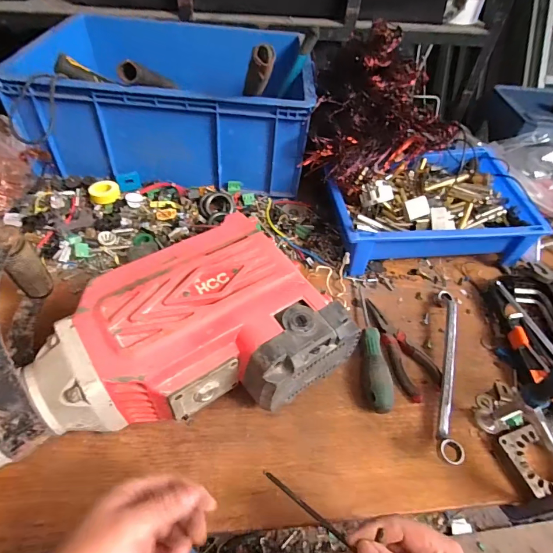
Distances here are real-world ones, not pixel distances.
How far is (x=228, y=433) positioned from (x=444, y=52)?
1.52 m

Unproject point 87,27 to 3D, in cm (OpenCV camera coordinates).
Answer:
(-39.7, -52.2, 78.6)

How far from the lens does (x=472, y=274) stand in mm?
622

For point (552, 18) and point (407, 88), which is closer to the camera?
point (407, 88)

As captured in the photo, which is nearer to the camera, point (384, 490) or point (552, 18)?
point (384, 490)

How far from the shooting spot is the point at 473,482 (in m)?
0.41

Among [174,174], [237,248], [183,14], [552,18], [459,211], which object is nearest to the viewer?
[237,248]

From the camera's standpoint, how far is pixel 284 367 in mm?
372

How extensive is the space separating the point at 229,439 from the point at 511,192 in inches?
22.77

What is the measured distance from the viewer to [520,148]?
0.77 m

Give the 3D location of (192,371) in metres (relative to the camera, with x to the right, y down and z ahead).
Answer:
(-0.082, 0.092, 0.366)

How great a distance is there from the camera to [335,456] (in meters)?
0.42

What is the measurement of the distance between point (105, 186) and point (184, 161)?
0.459ft

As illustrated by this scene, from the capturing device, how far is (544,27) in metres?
1.38

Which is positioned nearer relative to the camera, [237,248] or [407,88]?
[237,248]

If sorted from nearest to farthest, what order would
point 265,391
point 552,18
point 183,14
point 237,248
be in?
point 265,391 → point 237,248 → point 183,14 → point 552,18

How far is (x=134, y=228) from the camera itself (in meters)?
0.61

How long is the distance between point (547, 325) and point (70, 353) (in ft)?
2.02

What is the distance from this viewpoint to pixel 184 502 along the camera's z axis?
289mm

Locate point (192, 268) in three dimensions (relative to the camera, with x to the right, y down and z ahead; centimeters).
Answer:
(-9.4, -0.9, 42.2)

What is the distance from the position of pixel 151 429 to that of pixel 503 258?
58.9cm

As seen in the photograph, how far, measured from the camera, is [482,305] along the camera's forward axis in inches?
22.70

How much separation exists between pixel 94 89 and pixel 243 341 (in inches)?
17.63
